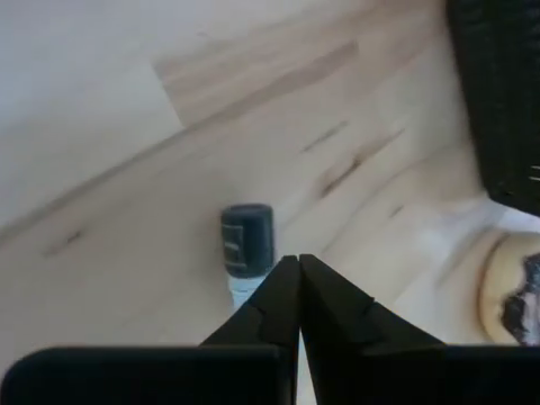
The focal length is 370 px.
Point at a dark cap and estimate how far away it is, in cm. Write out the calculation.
Pixel: (246, 243)
Endpoints: (246, 205), (249, 276)
Size in the image = sqrt((249 - 246)**2 + (276 - 205)**2) = 71 px
True size ~ 2.5 cm
Depth = focal length * true size / size in the image = 370 * 2.5 / 71 = 13.0 cm
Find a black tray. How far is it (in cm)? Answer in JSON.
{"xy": [536, 101], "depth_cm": 18.1}
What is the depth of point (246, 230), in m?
0.128
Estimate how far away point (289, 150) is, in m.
0.149
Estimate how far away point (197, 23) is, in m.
0.123
